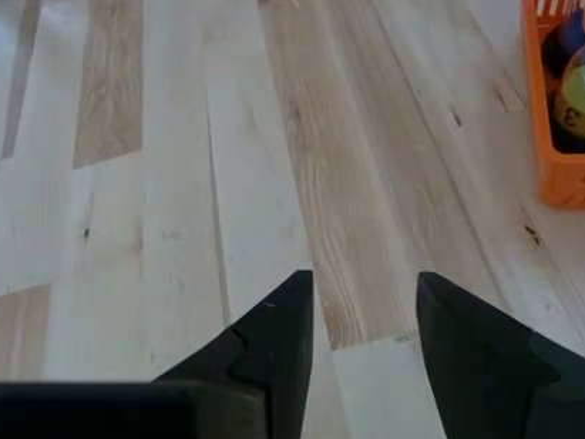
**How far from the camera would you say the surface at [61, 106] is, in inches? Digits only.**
12.8

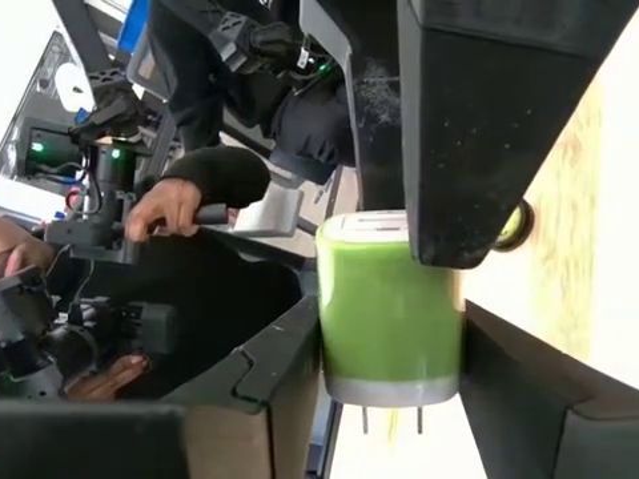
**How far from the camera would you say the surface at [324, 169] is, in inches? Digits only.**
54.5

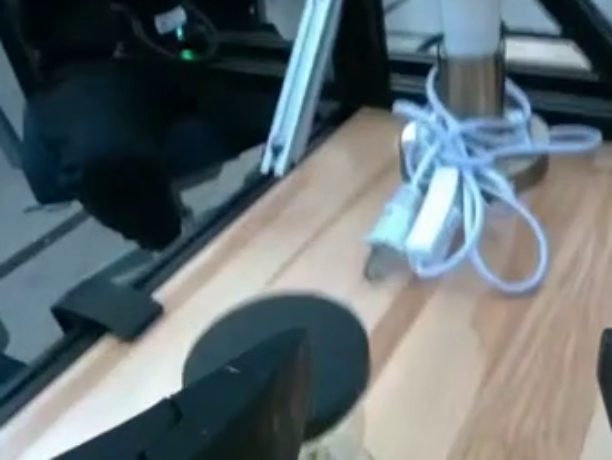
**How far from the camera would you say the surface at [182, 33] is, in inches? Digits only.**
23.7

